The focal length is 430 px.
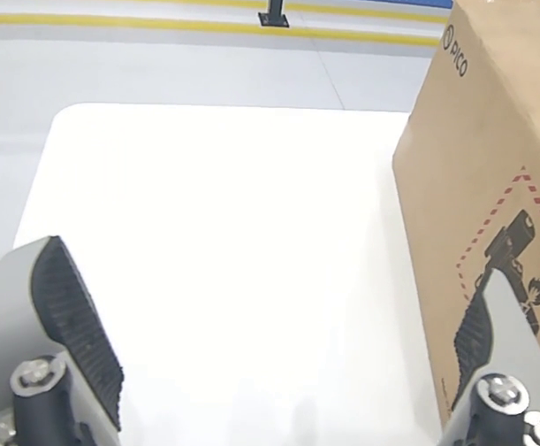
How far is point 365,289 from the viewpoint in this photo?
0.332m

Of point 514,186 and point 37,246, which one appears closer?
point 37,246

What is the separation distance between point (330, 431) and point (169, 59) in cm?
177.8

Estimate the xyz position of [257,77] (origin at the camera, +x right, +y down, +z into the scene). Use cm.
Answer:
(-4.8, -58.8, 174.7)

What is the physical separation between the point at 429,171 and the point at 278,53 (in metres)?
1.726

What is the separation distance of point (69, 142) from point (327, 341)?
31.4 cm

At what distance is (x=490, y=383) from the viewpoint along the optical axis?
0.272 feet

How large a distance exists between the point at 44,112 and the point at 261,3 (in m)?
1.191

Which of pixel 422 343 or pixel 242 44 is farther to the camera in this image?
pixel 242 44

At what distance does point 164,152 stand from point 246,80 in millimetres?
1402

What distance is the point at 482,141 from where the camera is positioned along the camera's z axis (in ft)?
0.846

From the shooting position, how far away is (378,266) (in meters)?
0.350

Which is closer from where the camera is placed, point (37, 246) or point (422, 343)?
point (37, 246)

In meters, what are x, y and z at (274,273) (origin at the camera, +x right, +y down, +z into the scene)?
(0.004, 0.040, 0.335)

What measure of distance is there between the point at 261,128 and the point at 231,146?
1.80 inches

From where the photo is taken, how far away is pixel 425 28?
2210 mm

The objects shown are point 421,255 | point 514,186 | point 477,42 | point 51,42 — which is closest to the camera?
point 514,186

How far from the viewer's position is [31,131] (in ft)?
4.504

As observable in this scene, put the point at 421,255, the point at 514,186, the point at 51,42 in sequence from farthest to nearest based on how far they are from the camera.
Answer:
the point at 51,42 → the point at 421,255 → the point at 514,186

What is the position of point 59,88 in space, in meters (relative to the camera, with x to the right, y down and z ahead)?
(-0.767, -0.489, 1.550)

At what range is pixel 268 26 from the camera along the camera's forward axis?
6.722 feet

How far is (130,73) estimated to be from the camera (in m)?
1.669

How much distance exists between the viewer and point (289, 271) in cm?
33.7
